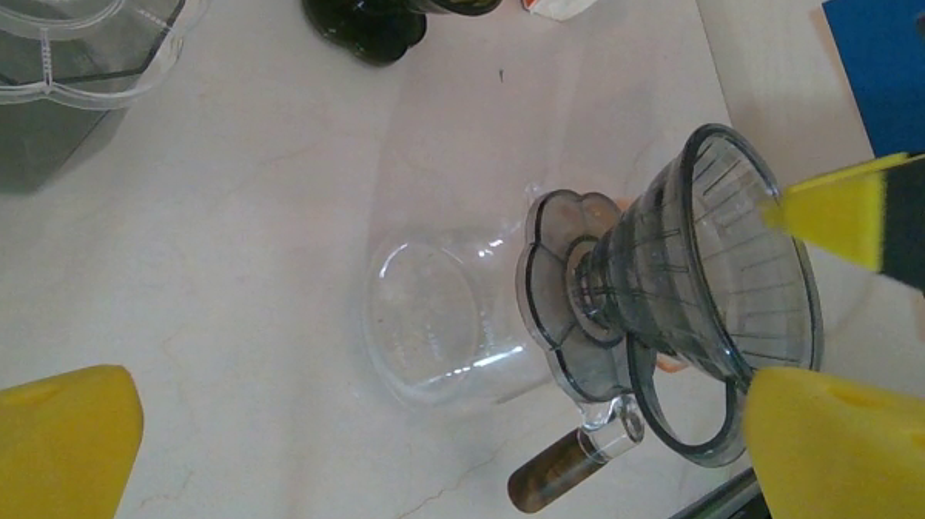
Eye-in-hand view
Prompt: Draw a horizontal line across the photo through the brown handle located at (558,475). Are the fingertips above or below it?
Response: Above

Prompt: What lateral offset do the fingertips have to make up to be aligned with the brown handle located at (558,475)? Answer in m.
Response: Right 0.058 m

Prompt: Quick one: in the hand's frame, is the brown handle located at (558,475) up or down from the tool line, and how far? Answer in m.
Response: Down 0.184 m

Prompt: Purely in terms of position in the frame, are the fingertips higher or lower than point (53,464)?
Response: Higher

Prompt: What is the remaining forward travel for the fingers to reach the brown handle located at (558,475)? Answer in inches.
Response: 5.0 in

